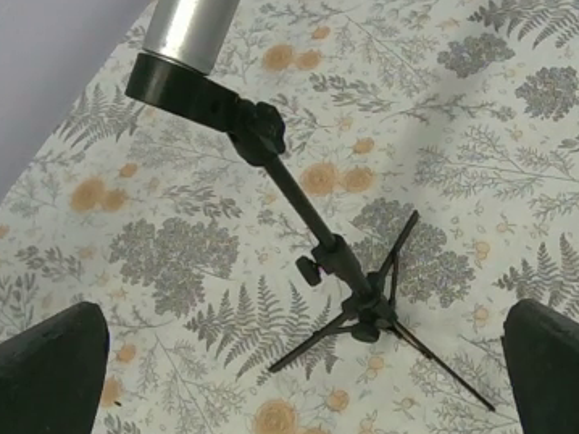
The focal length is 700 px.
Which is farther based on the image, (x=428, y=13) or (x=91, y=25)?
(x=91, y=25)

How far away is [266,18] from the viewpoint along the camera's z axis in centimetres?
83.3

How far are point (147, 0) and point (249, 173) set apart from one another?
1.267 ft

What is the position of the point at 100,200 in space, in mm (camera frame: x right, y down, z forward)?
(-210, -18, 786)

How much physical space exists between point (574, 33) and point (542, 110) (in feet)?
0.31

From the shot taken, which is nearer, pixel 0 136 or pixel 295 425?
pixel 295 425

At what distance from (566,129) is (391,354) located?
0.25 m

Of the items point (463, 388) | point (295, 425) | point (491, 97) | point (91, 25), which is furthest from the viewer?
point (91, 25)

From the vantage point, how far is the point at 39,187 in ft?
2.74

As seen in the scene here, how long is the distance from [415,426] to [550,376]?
0.44m

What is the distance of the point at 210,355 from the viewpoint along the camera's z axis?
0.63 m

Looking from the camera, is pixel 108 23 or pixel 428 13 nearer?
pixel 428 13

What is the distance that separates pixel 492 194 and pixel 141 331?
35.4 cm

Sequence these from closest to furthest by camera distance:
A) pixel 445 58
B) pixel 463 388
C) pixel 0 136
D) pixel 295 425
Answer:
pixel 463 388
pixel 295 425
pixel 445 58
pixel 0 136

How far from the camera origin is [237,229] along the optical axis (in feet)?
2.28

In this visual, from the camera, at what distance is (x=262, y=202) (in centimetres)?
70.0

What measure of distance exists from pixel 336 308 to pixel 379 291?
3.53 inches

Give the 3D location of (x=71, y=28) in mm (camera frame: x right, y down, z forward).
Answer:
(-284, -246, 923)

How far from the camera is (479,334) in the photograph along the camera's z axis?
552 millimetres

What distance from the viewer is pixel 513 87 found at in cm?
65.6

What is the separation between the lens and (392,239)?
2.047 ft

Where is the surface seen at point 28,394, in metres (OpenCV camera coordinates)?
(-0.041, 0.028, 0.109)

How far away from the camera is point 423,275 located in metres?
0.60
